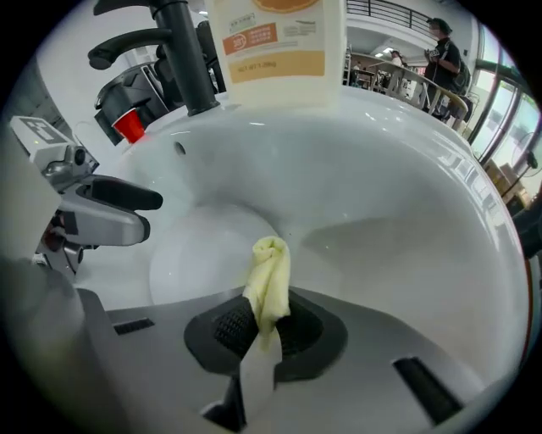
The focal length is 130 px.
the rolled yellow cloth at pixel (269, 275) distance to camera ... 91 mm
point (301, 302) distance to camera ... 73 mm
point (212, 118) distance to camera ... 96 mm
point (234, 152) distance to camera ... 104 mm
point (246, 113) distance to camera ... 82 mm
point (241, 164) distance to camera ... 109 mm
